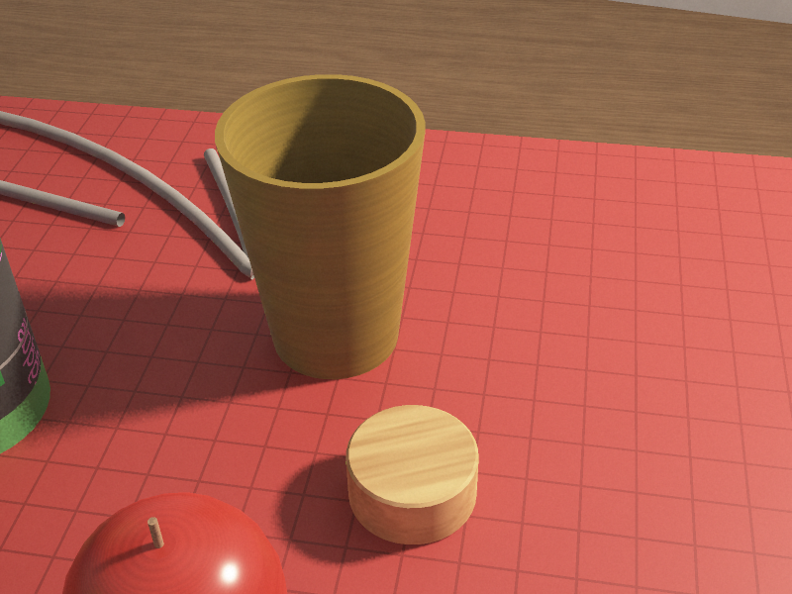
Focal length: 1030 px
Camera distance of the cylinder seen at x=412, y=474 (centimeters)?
I'd say 33.4 centimetres.
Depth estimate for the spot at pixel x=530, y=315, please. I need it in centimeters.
That's 42.1 centimetres.
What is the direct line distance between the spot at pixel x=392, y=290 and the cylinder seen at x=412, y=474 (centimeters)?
Looks like 7.3 centimetres.
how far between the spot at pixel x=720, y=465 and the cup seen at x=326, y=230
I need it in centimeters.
I get 16.0 centimetres.
